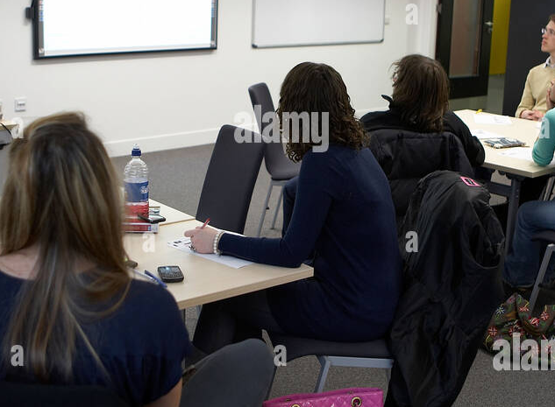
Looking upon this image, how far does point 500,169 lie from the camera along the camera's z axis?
4.23 metres

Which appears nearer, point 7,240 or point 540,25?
point 7,240

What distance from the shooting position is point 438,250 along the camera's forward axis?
2.60 m

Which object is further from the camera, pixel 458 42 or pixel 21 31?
pixel 458 42

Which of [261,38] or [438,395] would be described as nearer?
[438,395]

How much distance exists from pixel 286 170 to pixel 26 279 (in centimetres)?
355

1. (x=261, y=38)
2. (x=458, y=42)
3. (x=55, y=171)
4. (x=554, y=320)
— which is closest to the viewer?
(x=55, y=171)

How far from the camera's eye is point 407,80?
3.62 metres

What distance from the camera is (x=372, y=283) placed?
2.66 meters

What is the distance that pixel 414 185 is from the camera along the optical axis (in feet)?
12.1

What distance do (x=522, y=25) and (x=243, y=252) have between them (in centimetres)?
684

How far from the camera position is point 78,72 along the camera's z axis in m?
7.02

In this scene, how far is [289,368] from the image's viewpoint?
3683 mm

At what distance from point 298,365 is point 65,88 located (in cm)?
401

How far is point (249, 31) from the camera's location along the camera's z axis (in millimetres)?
8188

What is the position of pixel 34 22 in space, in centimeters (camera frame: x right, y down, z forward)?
(-184, -138, 666)

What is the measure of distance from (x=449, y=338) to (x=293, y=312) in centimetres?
48

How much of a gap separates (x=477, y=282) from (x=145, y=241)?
3.50 feet

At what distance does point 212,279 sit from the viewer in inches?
100

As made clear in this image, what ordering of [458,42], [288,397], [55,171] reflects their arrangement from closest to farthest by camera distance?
[55,171] → [288,397] → [458,42]

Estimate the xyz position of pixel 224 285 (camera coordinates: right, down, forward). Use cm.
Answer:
(-15, 23, 250)

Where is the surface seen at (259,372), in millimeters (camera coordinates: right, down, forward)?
(-47, 431, 2274)

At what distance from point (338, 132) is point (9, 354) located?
130 cm
